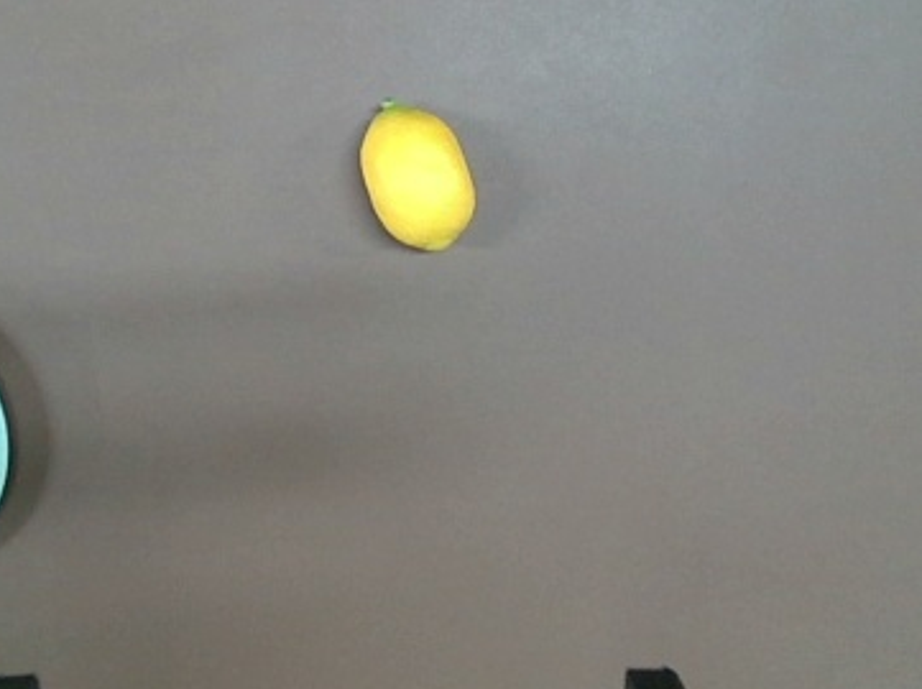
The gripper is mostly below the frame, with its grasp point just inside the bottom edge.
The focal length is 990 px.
1. How far apart are the fingertips and the lemon near [415, 169], in cm?
41.8
